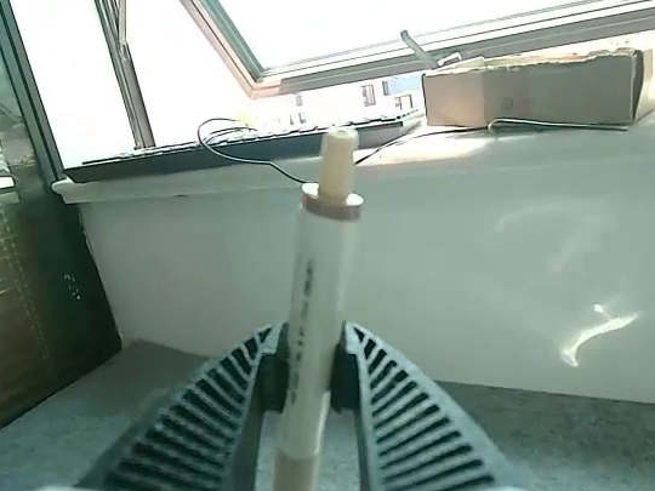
Input: how far away is the cream pen @ (x=319, y=257) from the camera in this shot
(Unit: mm) Tell me briefly.
Output: About 111 mm from the camera.
Input: Judging by depth only, is pixel (x=262, y=56) nearer to the viewer than pixel (x=462, y=238)?
Output: no
Input: What depth does the camera see pixel (x=528, y=320) at, in mm? Tell me briefly.
Output: Roughly 536 mm.
Input: Say the depth of pixel (x=227, y=70). (Unit: mm) Tell me briefly.
Output: About 1000 mm from the camera.
Input: What's the distance to pixel (x=535, y=206) from the camera position, in mm? Tell me briefly.
Output: It's about 491 mm away.
Input: Can you estimate how far pixel (x=417, y=325) is from the cream pen @ (x=319, y=257), in mm? Tell me briefly.
Output: My estimate is 507 mm.
Input: closer to camera: pixel (x=417, y=325) or pixel (x=487, y=72)? Tell me briefly.
Output: That's pixel (x=487, y=72).
